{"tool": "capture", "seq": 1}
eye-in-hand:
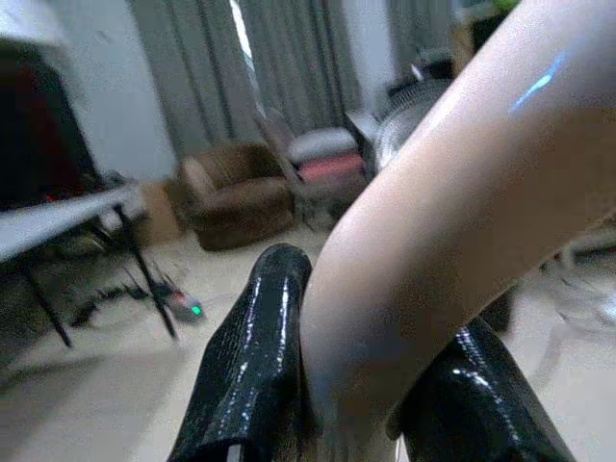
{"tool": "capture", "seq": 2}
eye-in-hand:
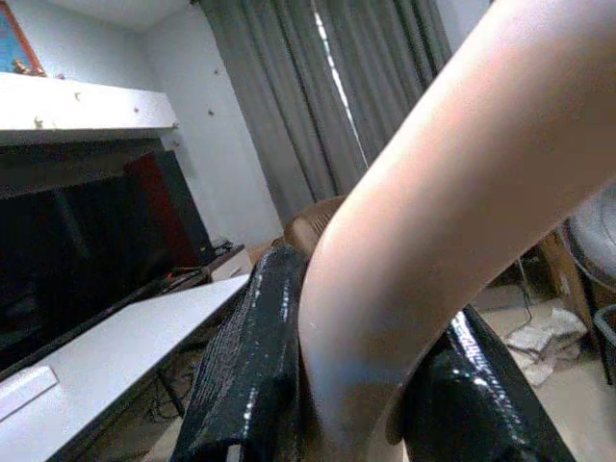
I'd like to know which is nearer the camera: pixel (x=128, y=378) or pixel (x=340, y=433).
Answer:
pixel (x=340, y=433)
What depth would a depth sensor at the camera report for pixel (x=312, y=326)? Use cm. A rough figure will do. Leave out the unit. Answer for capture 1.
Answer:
6
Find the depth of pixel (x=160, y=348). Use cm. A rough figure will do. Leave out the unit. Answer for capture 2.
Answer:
99
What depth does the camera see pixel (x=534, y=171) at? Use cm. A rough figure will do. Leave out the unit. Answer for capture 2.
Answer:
7
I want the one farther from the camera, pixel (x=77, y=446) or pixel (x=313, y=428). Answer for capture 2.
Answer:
pixel (x=77, y=446)
